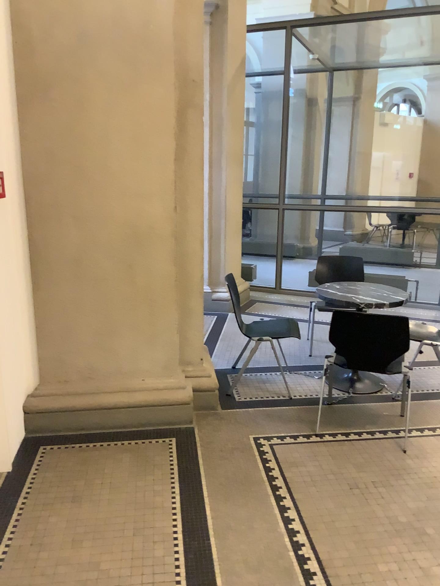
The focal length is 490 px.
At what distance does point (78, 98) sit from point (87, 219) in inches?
26.0

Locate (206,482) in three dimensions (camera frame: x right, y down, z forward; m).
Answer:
(-0.07, 1.01, 2.49)

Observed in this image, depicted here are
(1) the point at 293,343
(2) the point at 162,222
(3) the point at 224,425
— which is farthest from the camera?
(1) the point at 293,343

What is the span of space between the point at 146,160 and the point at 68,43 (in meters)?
0.71

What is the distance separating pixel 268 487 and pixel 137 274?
1.39m

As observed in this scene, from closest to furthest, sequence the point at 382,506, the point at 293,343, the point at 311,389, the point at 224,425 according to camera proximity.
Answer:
the point at 382,506, the point at 224,425, the point at 311,389, the point at 293,343

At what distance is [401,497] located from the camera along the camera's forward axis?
240cm

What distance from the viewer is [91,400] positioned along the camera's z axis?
9.88 feet

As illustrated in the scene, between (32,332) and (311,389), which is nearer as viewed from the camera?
(32,332)

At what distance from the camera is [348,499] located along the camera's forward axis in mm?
2385

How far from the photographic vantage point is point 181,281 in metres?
3.11

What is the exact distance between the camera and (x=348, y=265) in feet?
14.5

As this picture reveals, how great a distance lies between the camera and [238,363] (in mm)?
3957

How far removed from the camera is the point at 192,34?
9.25ft

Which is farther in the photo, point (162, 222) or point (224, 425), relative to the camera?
point (224, 425)

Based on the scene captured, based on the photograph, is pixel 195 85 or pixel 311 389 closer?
pixel 195 85

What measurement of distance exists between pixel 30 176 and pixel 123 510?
6.00 feet

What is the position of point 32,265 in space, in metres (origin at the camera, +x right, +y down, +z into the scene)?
(-1.09, -0.12, 2.85)

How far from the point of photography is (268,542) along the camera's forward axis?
211 centimetres

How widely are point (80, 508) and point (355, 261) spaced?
10.5 feet

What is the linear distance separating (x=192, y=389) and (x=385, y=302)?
146 centimetres

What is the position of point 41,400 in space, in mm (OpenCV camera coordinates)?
(-1084, 696, 2967)

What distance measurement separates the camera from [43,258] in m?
2.83
